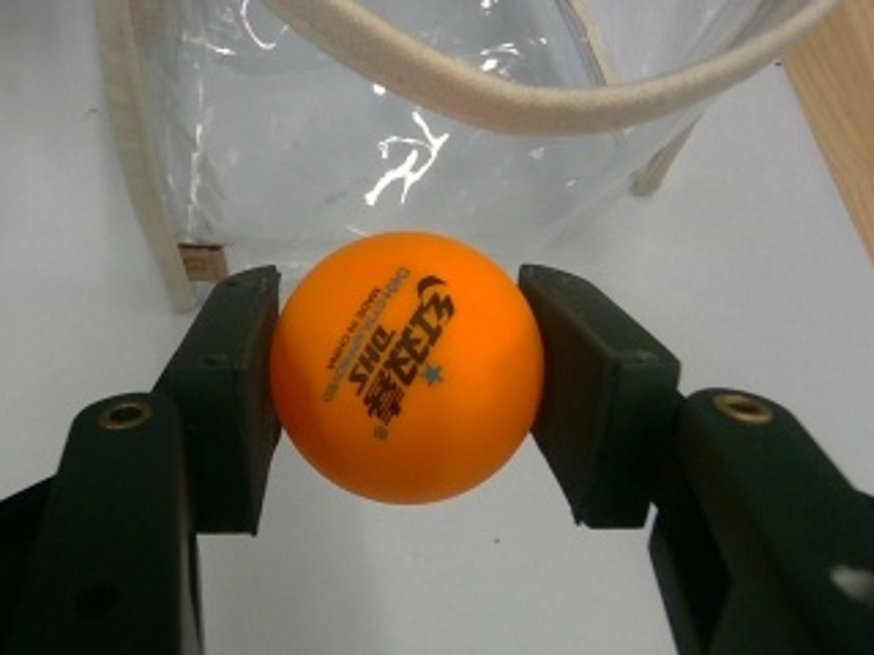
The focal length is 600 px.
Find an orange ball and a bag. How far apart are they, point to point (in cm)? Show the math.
Orange ball: pixel (408, 347), depth ≈ 8.4 cm
Bag: pixel (326, 121), depth ≈ 31.0 cm
Offset across the image ≈ 11.3 cm
Depth offset = 31.0 − 8.4 = 22.6 cm
Distance = √(offset across the image² + depth offset²) = √(11.3² + 22.6²) = 25.3 cm
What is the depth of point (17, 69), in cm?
32.1
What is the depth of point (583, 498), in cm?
8.3
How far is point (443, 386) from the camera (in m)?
0.083
